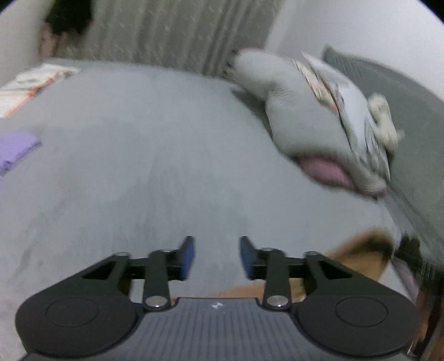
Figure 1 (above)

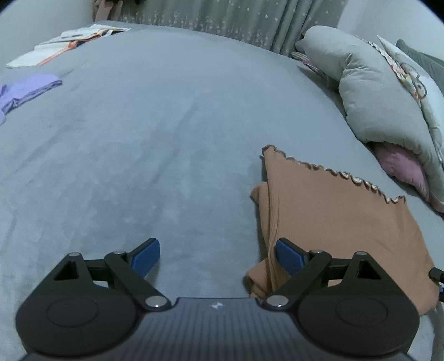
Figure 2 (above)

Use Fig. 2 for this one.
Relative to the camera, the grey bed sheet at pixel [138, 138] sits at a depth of 245 millimetres.
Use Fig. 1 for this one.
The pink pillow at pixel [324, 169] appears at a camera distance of 614 millimetres.
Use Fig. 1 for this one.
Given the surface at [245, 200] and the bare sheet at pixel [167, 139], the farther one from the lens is the bare sheet at pixel [167, 139].
